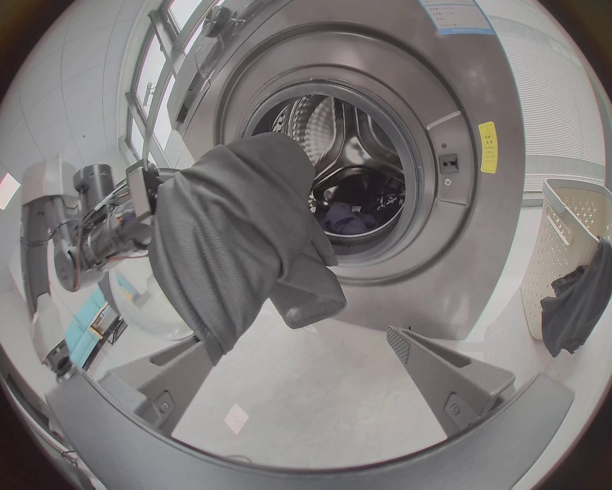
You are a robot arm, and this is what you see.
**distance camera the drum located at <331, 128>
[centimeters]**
42.5

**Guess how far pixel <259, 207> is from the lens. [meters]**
0.117

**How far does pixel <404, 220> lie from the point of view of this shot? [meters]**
0.212

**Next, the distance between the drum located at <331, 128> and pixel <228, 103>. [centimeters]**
31.2

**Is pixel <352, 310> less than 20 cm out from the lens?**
Nope.

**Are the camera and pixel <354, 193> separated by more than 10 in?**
Yep.

